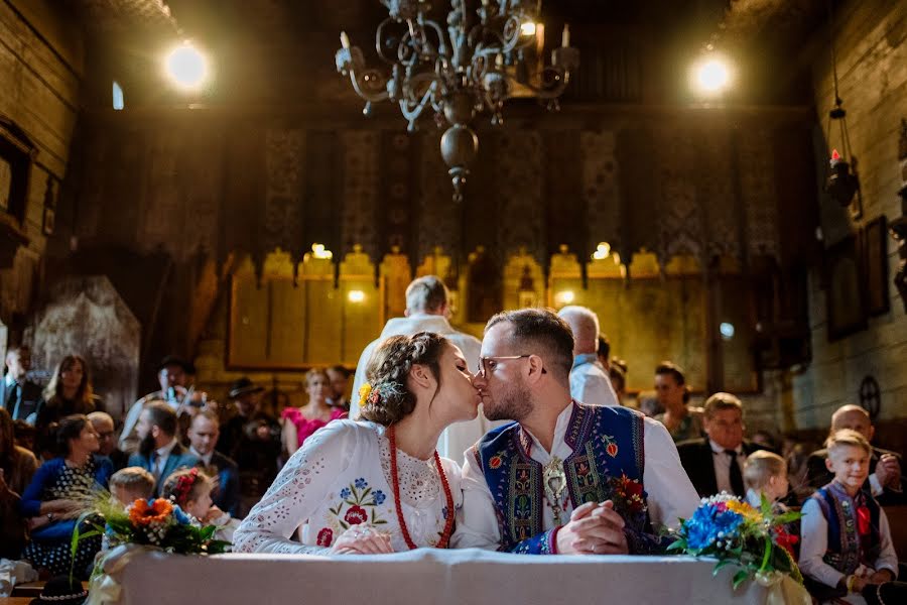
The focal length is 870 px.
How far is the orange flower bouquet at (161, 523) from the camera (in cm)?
202.5
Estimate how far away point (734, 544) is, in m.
1.930
